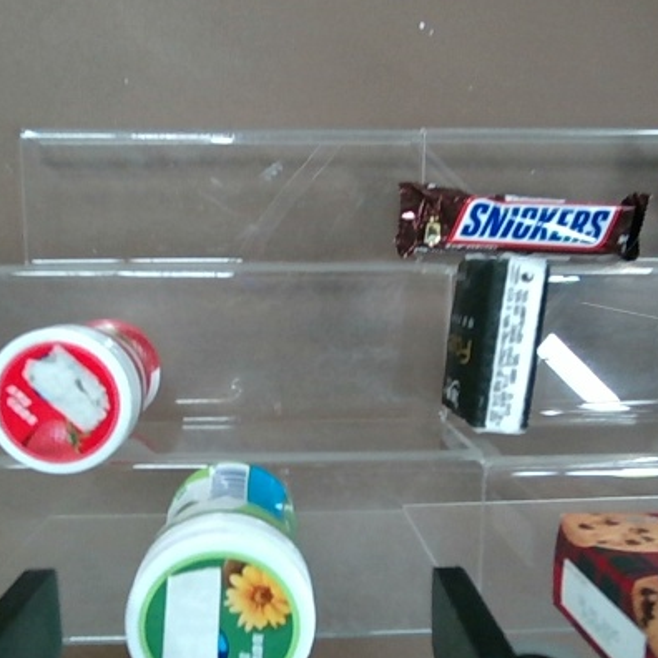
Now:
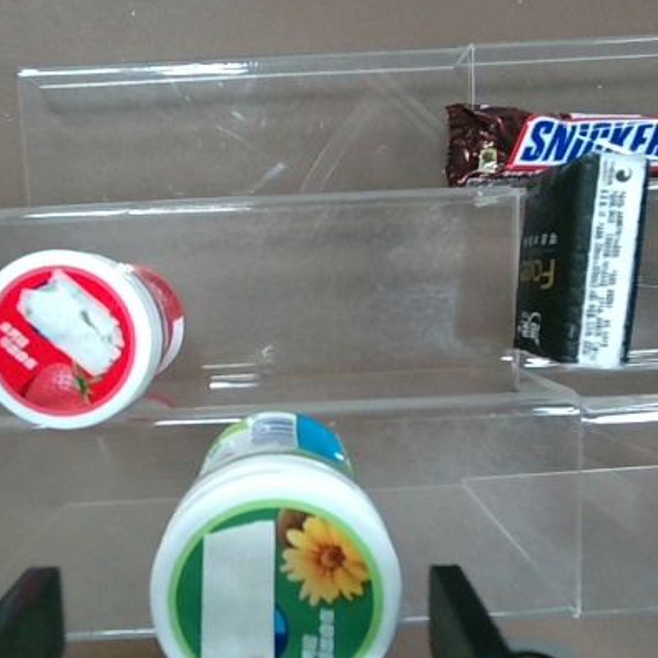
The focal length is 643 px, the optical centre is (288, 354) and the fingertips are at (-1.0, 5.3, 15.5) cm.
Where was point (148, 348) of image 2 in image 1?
[130, 408]
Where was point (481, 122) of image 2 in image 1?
[427, 199]
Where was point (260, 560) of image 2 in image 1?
[209, 597]
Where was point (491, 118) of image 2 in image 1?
[436, 197]
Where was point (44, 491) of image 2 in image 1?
[37, 518]
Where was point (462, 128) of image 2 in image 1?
[412, 203]
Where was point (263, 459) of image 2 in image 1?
[215, 517]
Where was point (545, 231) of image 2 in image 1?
[466, 314]
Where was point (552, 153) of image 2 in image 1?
[487, 231]
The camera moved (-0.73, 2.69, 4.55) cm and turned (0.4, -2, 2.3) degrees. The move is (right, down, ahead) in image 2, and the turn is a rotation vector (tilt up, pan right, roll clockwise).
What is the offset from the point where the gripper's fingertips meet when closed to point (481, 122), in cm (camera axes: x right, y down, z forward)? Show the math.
Match in image 1: (427, 199)
Lens distortion: small
With the camera's turn undone = (427, 199) rotated by (-0.4, 2, -2.3) degrees = (444, 197)
Parallax in y = 197 - 122 = 75 px
Pixels from centre = 197 - 354 = -157 px
Depth = (focal length × move down - pixels from centre × move ahead) / parallax = (643 × 2.69 - (-157) × 4.55) / 75 = (1729.67 - (-714.35)) / 75 = 2444.02 / 75 = 32.6 cm
Right of the camera ≈ 9.8 cm
Down from the camera ≈ -11.9 cm
Offset = (right, down, depth) - fingertips = (9.8, -11.9, 32.6) - (-1.0, 5.3, 15.5) = (10.8, -17.2, 17.1) cm
Would the fingertips close on that exact spot? no
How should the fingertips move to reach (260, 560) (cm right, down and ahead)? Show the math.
Match in image 1: (209, 597)
Lens distortion: small
With the camera's turn undone = (209, 597) rotated by (-0.4, 2, -2.3) degrees = (241, 604)
Parallax in y = 604 - 560 = 44 px
Pixels from centre = 604 - 354 = 250 px
Depth = (focal length × move down - pixels from centre × move ahead) / parallax = (643 × 2.69 - 250 × 4.55) / 44 = (1729.67 - 1137.5) / 44 = 592.17 / 44 = 13.5 cm
Right of the camera = (x - centre x) × depth / focal length = (260 - 288) × 13.5 / 643 = -0.6 cm
Down from the camera = (y - centre y) × depth / focal length = (560 - 354) × 13.5 / 643 = 4.3 cm
Offset = (right, down, depth) - fingertips = (-0.6, 4.3, 13.5) - (-1.0, 5.3, 15.5) = (0.4, -1.0, -2.0) cm
Would the fingertips close on that exact spot? maybe
